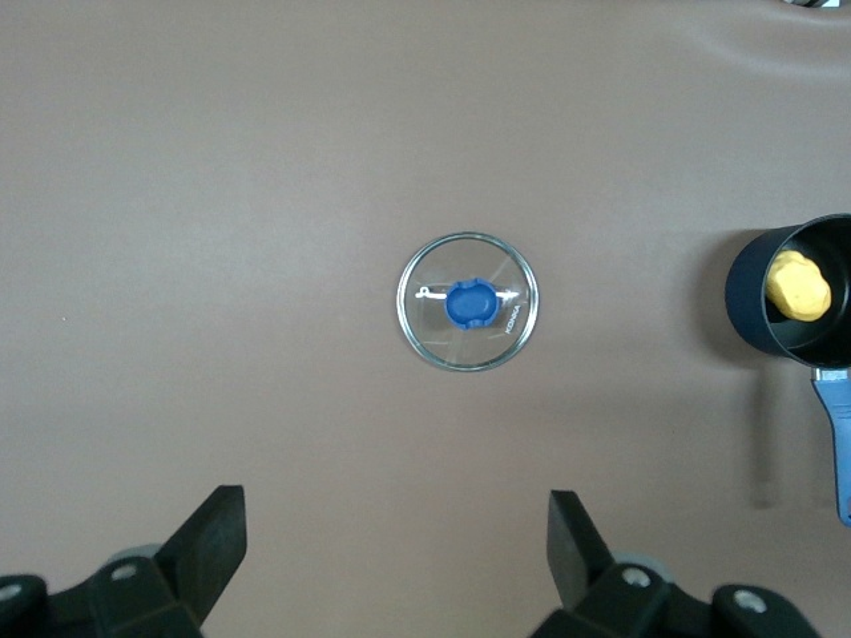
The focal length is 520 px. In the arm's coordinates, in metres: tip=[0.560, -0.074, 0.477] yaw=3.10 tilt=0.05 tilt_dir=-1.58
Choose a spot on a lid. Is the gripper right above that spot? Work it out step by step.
Lid: at (468, 289)
Spot straight below the gripper: (423, 361)
Offset right in the image ≈ 0.054 m
Offset up in the image ≈ 0.087 m
Image right, in the arm's axes = (cos(yaw), sin(yaw)) = (cos(3.10), sin(3.10)) = (-0.999, 0.042)
Image up, in the arm's axes = (-sin(yaw), cos(yaw)) = (-0.042, -0.999)
Move = offset right · image right + offset up · image up = 0.054 · (-0.999, 0.042) + 0.087 · (-0.042, -0.999) = (-0.058, -0.085) m
Goal = tip + move = (0.560, -0.074) + (-0.058, -0.085) = (0.502, -0.159) m
Length of the move = √((-0.058)² + (-0.085)²) = 0.103 m
Lined up (within 0.02 m)? 0.103 ≥ 0.02, so no
